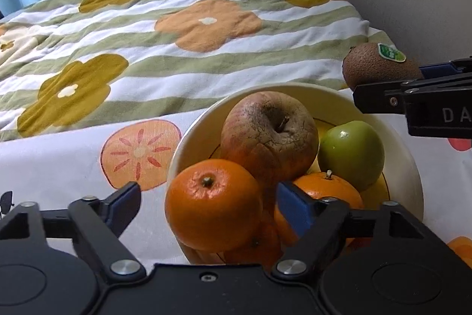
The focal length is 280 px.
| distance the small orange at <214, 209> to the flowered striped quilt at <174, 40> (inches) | 24 |
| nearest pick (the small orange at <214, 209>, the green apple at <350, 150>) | small orange |
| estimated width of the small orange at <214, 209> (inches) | 2 |
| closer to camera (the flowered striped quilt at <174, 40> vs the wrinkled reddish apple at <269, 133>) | wrinkled reddish apple |
